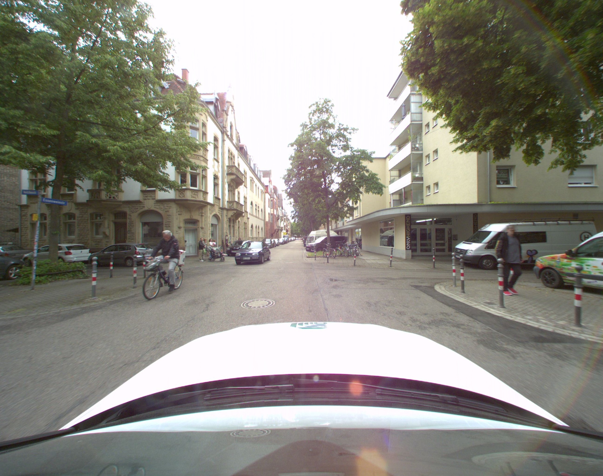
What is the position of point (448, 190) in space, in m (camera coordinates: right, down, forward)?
(10.94, -3.47, 17.29)

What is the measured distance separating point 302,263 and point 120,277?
8231 millimetres

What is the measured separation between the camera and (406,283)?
712 centimetres

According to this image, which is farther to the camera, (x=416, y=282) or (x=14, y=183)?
(x=14, y=183)

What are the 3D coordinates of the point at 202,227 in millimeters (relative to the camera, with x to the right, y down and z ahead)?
(-8669, -772, 18853)

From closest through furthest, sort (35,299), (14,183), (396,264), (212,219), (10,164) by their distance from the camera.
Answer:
(35,299) < (10,164) < (396,264) < (212,219) < (14,183)

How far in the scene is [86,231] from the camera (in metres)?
18.6

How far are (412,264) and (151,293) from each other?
12063 mm

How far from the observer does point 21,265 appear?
30.6 ft

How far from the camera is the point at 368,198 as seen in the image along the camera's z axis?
30.7m

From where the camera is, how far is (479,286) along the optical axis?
6.63 metres

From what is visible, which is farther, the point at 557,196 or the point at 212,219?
the point at 212,219

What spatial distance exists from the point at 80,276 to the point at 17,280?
156 cm

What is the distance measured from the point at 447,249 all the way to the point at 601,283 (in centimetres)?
1180

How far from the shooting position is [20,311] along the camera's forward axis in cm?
482

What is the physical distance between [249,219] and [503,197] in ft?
96.3

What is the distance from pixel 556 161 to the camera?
10490mm

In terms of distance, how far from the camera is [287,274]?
8943 millimetres

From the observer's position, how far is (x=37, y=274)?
7.99 metres

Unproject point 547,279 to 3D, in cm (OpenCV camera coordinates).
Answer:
(729, 128, 681)

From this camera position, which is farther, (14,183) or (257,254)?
(14,183)

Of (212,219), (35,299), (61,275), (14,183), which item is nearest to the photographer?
(35,299)

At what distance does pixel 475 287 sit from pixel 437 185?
15.2 m
